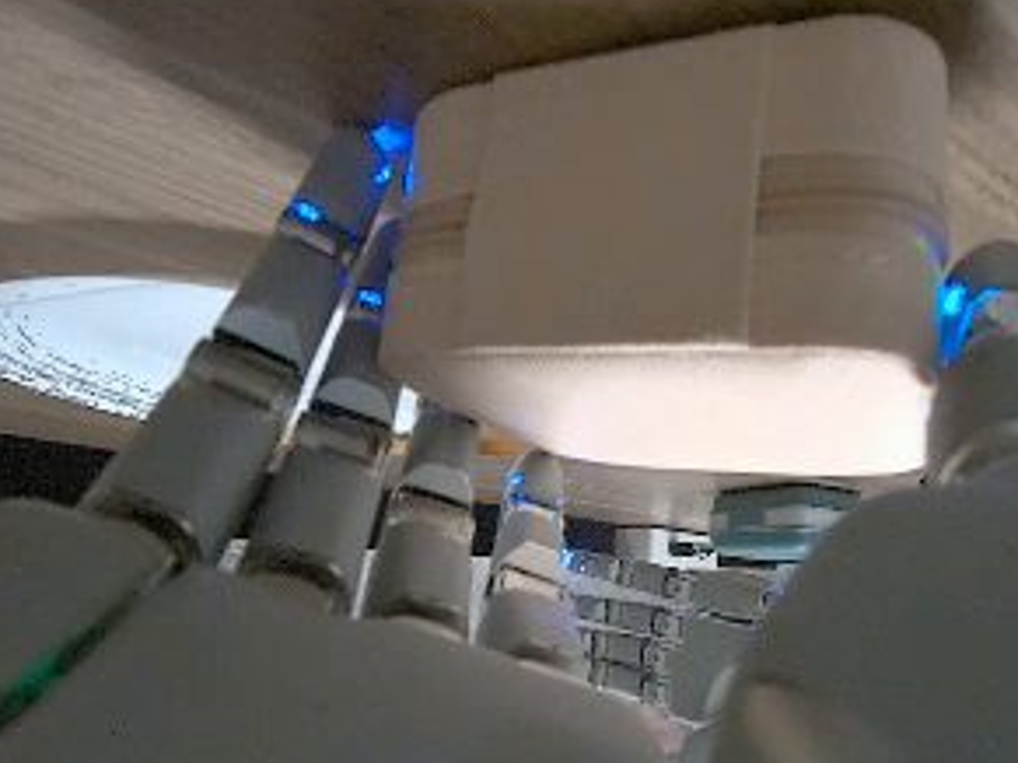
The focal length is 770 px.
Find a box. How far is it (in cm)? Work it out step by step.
Pixel: (666, 239)
Opposite edges: (400, 248), (946, 248)
Size in the image = 946 - 400 = 546 px
Physical size: about 8.1 cm
Distance = focal length * physical size / size in the image = 770 * 8.1 / 546 = 11.4 cm
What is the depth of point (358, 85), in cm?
14.4
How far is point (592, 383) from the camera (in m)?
0.125
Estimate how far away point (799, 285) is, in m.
0.101
